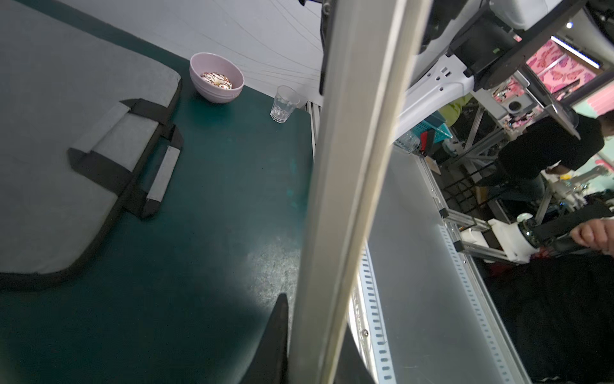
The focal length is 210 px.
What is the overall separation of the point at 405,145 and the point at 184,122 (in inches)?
31.01

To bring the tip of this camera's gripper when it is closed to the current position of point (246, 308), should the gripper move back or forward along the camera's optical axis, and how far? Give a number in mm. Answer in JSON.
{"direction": "forward", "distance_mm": 222}

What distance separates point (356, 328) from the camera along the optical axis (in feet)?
1.279

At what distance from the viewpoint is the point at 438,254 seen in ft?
2.063

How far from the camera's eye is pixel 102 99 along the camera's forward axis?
356 millimetres

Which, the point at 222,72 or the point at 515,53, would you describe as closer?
the point at 515,53

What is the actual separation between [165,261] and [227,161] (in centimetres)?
20.5

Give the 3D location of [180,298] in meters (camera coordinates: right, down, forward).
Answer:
(-0.165, 0.139, 0.286)

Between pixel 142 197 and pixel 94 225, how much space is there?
6.9 cm

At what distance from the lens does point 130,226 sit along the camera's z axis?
0.985 feet

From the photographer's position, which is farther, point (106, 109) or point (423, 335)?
point (423, 335)

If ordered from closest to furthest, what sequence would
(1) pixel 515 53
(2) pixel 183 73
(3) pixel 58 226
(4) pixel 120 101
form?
(3) pixel 58 226
(1) pixel 515 53
(4) pixel 120 101
(2) pixel 183 73

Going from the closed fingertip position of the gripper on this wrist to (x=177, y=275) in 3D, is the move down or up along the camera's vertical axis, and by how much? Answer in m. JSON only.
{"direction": "down", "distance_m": 0.065}

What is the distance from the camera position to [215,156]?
16.87 inches

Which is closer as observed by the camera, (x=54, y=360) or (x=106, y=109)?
(x=54, y=360)

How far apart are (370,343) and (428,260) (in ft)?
1.025

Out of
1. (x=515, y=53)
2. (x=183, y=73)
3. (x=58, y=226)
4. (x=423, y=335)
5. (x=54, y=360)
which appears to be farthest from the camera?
(x=183, y=73)

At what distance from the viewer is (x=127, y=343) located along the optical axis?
0.794ft

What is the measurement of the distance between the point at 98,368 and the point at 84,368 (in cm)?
1.1

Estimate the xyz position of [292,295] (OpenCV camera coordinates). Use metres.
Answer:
(-0.020, 0.171, 0.360)

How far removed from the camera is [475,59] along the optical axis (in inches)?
14.02

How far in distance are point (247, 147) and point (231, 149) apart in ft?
0.126

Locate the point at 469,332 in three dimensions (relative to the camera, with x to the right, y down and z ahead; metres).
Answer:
(0.404, 0.334, 0.524)

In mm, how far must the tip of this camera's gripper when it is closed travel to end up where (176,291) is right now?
270

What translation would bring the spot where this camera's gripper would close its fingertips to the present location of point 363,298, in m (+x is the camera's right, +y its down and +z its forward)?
(0.118, 0.159, 0.334)

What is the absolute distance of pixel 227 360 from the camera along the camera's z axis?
27.6 centimetres

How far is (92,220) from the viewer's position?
26.6cm
